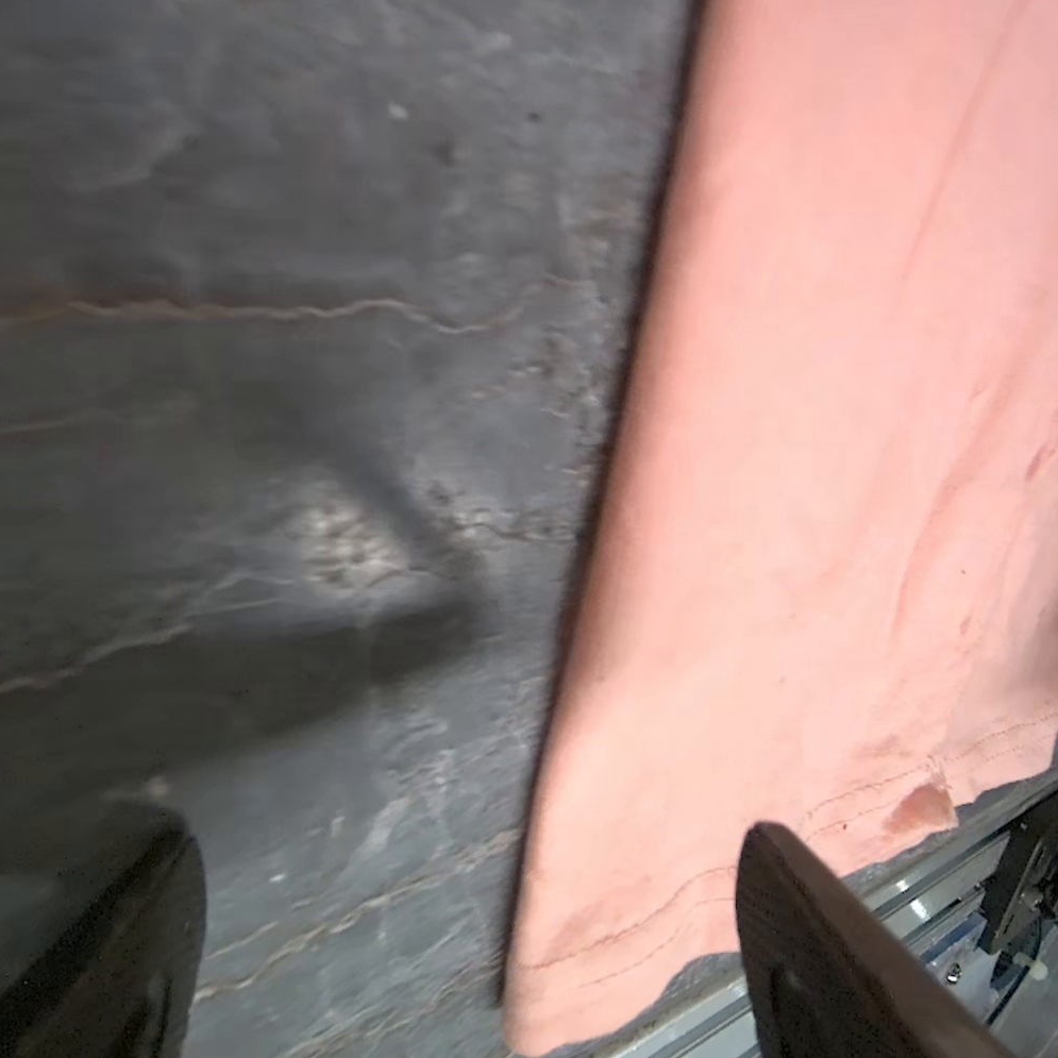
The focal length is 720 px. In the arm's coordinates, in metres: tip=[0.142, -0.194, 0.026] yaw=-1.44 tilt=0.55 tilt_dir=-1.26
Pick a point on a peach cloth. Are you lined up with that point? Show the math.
Peach cloth: at (1021, 79)
Going straight down, the gripper lands at: (398, 784)
Error right in the image ≈ 0.119 m
Error up in the image ≈ 0.096 m
Image right, in the arm's axes = (cos(yaw), sin(yaw)) = (cos(-1.44), sin(-1.44)) = (0.130, -0.991)
Image up, in the arm's axes = (-sin(yaw), cos(yaw)) = (0.991, 0.130)
Move = error right * image right + error up * image up = 0.119 * (0.130, -0.991) + 0.096 * (0.991, 0.130) = (0.111, -0.105) m
New position = tip + move = (0.142, -0.194) + (0.111, -0.105) = (0.253, -0.299) m
Distance to move = sqrt(0.111^2 + (-0.105)^2) = 0.153 m
Lined up (within 0.02 m)? 0.153 >= 0.02, so no
